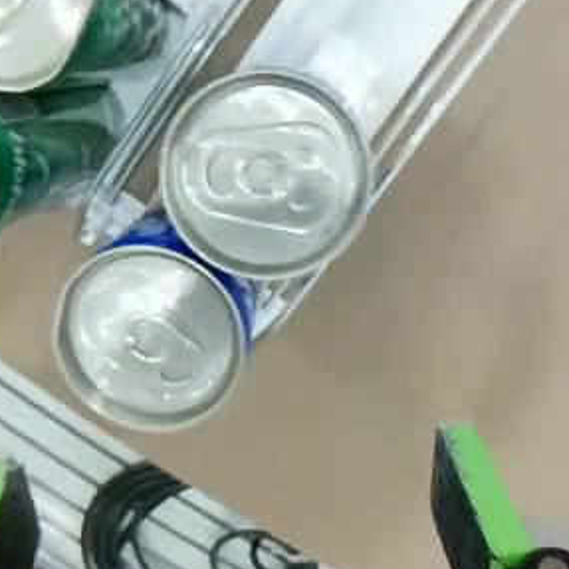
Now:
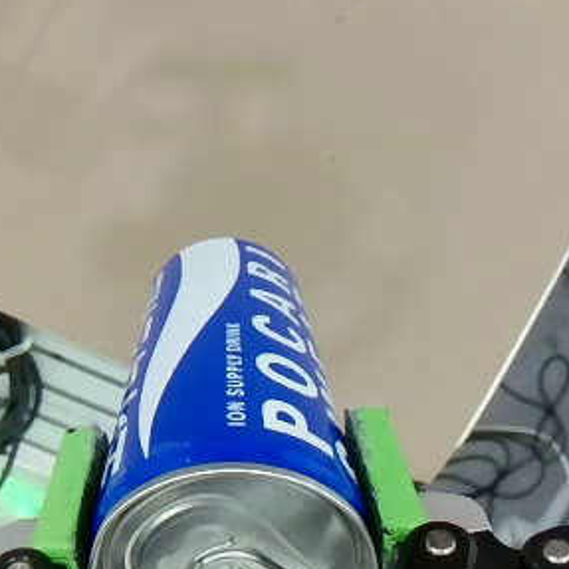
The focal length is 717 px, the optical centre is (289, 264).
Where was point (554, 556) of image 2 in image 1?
on the gripper
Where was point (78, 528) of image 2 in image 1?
on the gripper
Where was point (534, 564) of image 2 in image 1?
on the gripper
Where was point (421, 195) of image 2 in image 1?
out of view
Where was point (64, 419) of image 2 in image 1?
out of view
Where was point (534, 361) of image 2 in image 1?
out of view
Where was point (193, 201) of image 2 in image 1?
out of view
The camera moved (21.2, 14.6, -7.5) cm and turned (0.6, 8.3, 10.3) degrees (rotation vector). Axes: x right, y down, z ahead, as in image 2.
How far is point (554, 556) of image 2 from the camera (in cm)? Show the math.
In image 1: it moves with the camera, so can't triangulate
Depth by eye ≈ 9.3 cm
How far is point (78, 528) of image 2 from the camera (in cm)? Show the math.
In image 1: it moves with the camera, so can't triangulate
Depth by eye ≈ 10.6 cm
